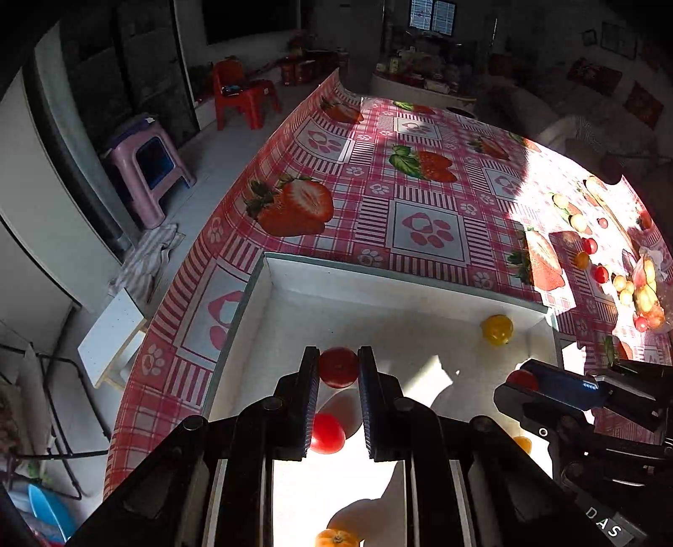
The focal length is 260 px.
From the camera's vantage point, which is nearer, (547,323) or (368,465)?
(368,465)

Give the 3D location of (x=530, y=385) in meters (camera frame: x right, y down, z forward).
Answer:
(0.108, 0.055, 0.110)

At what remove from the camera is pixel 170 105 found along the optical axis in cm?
108.9

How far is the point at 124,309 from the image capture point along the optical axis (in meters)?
0.568

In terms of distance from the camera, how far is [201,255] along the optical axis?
0.150 metres

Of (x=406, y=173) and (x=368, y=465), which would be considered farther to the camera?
(x=406, y=173)

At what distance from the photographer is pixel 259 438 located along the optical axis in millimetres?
63

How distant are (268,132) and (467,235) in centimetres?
169.6

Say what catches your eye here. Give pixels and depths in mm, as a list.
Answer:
- purple stool (145, 168): 853 mm
- yellow tomato (497, 329): 155 mm
- red cherry tomato (339, 367): 113 mm
- white box (379, 278): 157 mm

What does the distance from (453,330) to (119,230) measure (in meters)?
1.286

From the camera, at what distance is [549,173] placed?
327 mm

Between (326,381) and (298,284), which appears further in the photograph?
(298,284)

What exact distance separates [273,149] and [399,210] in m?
0.136

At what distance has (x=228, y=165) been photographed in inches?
49.40

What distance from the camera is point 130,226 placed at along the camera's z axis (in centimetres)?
87.3

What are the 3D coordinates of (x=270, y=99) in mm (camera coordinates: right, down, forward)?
(-504, -1386, 1499)

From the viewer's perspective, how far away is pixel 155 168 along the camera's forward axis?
3.006 ft

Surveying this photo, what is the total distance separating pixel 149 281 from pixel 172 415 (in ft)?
3.282
